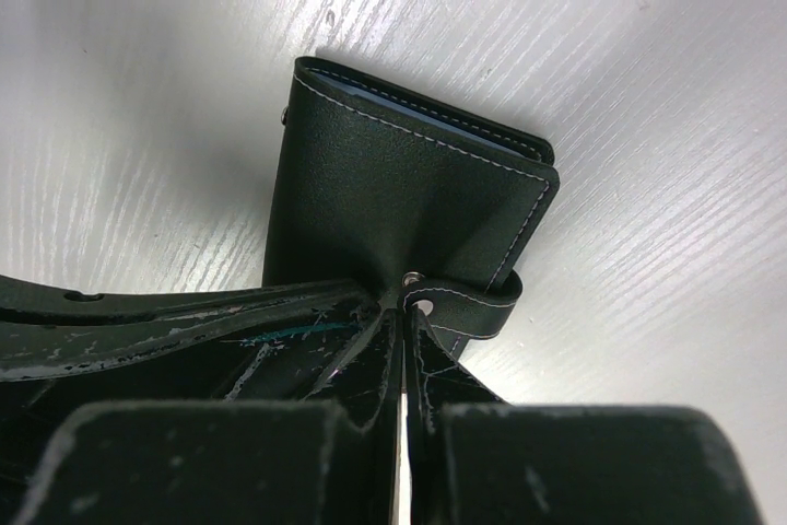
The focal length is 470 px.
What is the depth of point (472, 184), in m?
0.127
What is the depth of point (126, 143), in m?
0.160
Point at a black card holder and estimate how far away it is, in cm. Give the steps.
Location: (415, 185)
Endpoints: (278, 166), (522, 252)
Apparent size = sqrt((522 - 278)**2 + (252 - 166)**2) = 259 px
Physical size ~ 7.6 cm
Depth = focal length * physical size / apparent size = 470 * 7.6 / 259 = 13.8 cm
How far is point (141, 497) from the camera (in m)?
0.030
